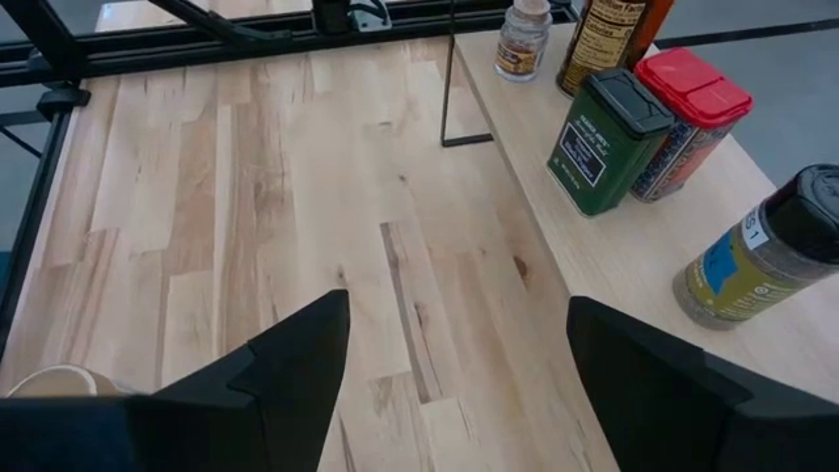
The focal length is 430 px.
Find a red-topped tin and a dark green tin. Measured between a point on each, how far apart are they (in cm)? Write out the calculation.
Red-topped tin: at (703, 97), depth: about 25.7 cm
Dark green tin: at (619, 122), depth: about 24.8 cm
Offset across the image: about 5.9 cm
Depth offset = 25.7 - 24.8 = 0.9 cm
Straight-line distance = sqrt(offset across the image^2 + depth offset^2) = sqrt(5.9^2 + 0.9^2) = 6.0 cm
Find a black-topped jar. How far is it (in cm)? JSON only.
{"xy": [774, 256], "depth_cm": 20.6}
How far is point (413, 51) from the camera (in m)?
0.641
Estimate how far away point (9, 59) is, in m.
0.590
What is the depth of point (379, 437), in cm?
36.2
